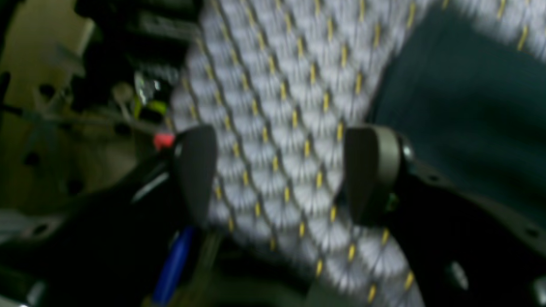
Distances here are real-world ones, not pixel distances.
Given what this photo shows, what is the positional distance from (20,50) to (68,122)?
644 mm

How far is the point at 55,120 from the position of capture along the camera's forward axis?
3.765 feet

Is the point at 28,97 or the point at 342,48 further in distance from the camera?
the point at 28,97

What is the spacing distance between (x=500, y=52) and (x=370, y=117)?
10.0 cm

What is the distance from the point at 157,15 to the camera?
682 mm

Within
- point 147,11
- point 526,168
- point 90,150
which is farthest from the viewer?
point 90,150

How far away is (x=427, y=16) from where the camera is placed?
0.18 meters

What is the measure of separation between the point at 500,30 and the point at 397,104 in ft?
0.29

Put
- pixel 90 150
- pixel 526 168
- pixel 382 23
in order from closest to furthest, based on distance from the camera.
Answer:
1. pixel 526 168
2. pixel 382 23
3. pixel 90 150

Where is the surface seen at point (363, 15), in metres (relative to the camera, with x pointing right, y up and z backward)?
(0.076, 0.115, -0.201)

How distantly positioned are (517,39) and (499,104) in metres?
0.05

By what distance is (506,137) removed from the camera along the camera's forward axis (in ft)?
0.52

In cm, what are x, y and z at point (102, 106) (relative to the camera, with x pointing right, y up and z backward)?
(-58.3, 16.2, -85.0)

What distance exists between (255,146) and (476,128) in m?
0.17

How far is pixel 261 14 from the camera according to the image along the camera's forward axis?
9.09 inches

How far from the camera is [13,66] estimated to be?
53.83 inches

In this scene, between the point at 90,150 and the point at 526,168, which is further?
the point at 90,150

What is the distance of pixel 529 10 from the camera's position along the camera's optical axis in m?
0.16

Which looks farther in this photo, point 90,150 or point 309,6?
point 90,150

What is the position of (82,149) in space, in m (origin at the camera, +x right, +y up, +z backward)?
(-0.932, 0.017, -1.219)

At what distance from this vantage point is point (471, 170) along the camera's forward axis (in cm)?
16.0

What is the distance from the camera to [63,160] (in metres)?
1.24
